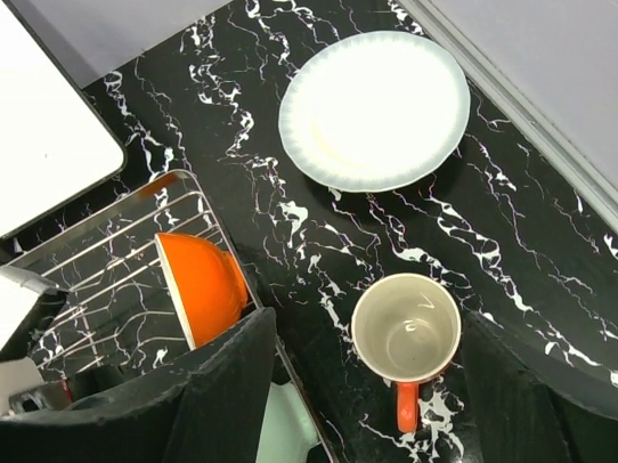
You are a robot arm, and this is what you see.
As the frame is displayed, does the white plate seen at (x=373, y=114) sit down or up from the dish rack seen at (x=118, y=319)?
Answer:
Up
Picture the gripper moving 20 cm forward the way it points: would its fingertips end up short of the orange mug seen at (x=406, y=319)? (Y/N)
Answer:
N
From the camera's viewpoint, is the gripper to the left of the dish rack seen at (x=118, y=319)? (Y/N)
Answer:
N
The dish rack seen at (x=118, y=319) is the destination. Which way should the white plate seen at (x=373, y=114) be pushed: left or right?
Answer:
Left
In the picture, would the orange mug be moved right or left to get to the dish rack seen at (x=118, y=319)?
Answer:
Left
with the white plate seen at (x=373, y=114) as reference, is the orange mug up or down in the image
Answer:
Down
